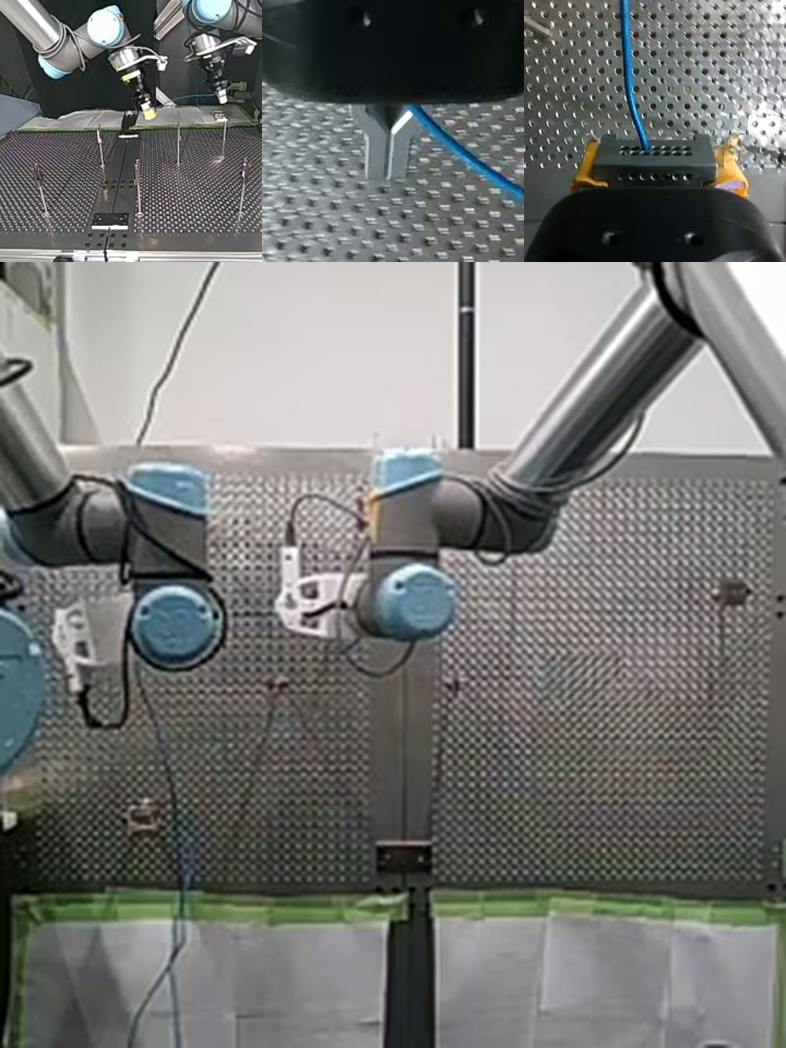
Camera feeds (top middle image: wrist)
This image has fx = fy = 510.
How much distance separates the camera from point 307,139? Roughly 0.456 metres from the viewpoint.
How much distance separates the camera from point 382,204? Roughly 0.428 metres from the viewpoint.
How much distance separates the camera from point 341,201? Roughly 0.429 metres from the viewpoint.
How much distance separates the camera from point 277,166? Roughly 0.444 metres from the viewpoint.
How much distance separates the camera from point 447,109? Roughly 0.468 metres from the viewpoint.
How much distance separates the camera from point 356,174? Roughly 0.443 metres from the viewpoint.
